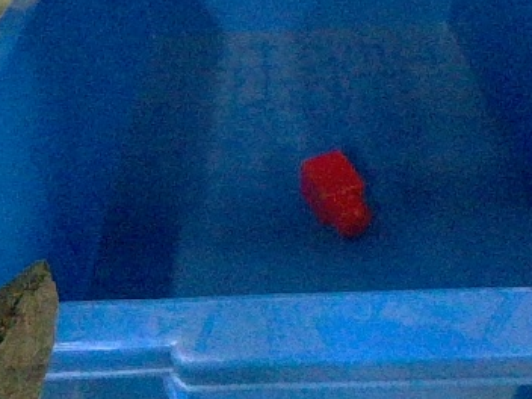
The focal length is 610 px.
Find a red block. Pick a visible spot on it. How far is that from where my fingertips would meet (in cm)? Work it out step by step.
Where the fingertips would meet: at (306, 290), depth ≈ 10.1 cm
Red block: at (334, 188), depth ≈ 41.1 cm
Forward = object depth - fingertip depth = 41.1 - 10.1 = 31.0 cm
Right of the fingertips ≈ 4.6 cm
Down from the fingertips ≈ 0.1 cm
Straight-line distance = √(forward² + right² + down²) = √(31.0² + 4.6² + 0.1²) = 31.3 cm
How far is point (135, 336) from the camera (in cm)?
17.6
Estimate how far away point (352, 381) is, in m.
0.173
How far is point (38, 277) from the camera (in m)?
0.093
